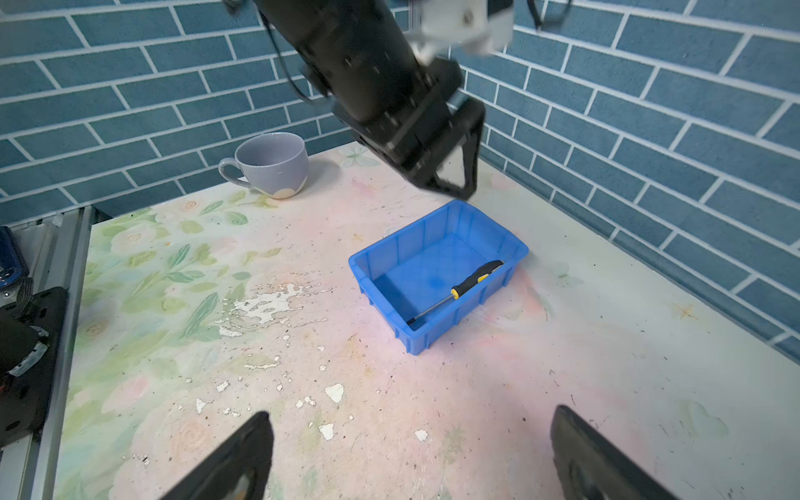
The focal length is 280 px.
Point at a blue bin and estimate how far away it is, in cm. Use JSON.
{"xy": [409, 268], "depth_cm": 42.2}
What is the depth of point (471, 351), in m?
0.340
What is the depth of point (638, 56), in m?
0.357
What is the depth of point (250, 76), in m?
0.553
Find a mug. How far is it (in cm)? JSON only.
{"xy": [265, 169], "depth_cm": 47.7}
